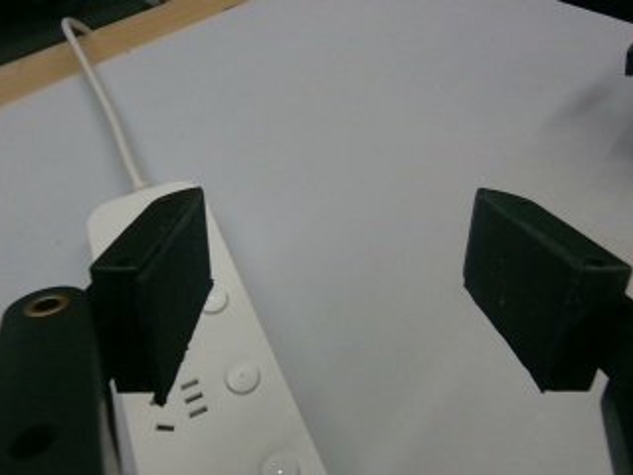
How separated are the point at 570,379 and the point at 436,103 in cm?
33.0

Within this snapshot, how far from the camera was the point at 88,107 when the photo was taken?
1.163 ft

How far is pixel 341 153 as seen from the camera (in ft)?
1.084

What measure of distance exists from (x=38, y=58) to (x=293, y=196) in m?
0.324

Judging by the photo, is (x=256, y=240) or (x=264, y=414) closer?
(x=264, y=414)

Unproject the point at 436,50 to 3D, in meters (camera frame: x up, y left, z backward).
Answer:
(0.187, -0.119, -0.430)

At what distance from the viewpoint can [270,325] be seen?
24.0 cm

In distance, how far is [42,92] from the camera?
36.6 centimetres

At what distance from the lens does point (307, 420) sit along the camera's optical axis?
210mm

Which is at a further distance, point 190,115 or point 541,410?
point 190,115

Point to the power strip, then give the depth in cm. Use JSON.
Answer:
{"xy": [230, 396], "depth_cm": 18.3}

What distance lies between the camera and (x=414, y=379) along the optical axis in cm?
22.3

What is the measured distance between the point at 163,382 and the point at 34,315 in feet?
0.082

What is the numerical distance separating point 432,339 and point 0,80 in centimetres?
44.2

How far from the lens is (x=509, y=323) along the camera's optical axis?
92 mm

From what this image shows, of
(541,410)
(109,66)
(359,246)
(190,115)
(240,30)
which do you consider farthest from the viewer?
(240,30)

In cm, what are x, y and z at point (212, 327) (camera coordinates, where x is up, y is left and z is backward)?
(-4.2, 4.9, -20.1)

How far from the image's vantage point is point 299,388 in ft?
0.719
